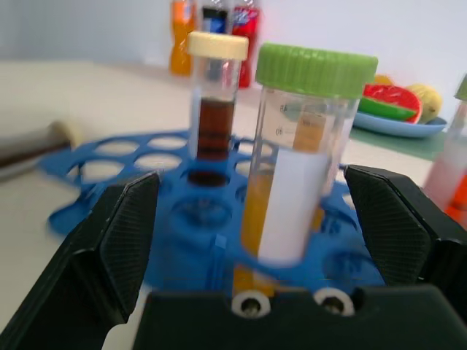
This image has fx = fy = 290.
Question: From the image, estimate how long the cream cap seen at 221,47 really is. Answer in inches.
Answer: 1.4

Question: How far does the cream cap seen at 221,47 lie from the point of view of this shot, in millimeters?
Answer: 159

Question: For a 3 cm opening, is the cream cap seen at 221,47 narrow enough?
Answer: yes

